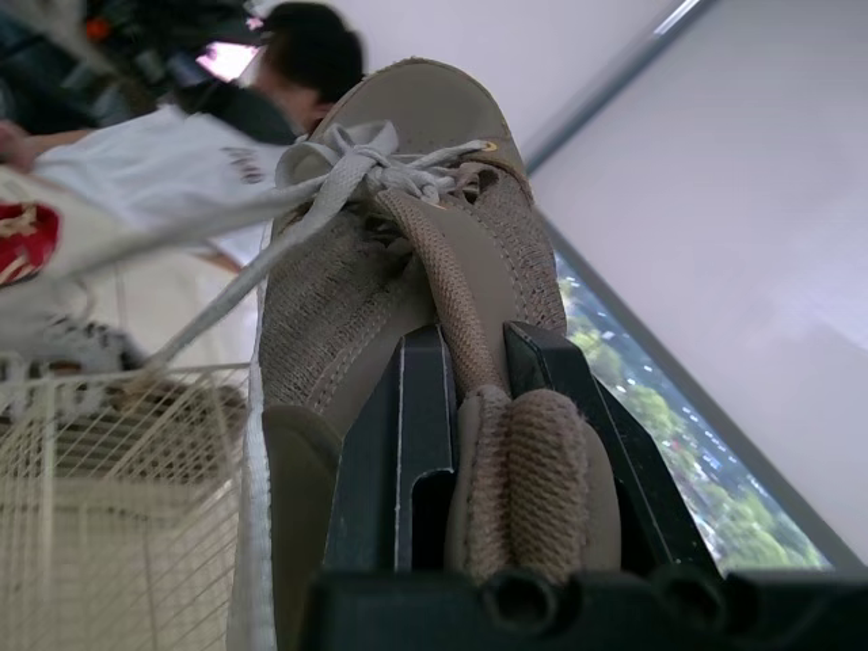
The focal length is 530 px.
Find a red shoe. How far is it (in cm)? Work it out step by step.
Position in the image: (29, 224)
Endpoints: (30, 204), (30, 277)
Size in the image = 277 − 204 = 73 px
True size ≈ 6.3 cm
Distance from the camera = focal length × true size / size in the image = 530 × 6.3 / 73 = 45.7 cm
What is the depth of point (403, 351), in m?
0.082
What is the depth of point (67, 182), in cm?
82.4
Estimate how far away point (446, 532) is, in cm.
6.1
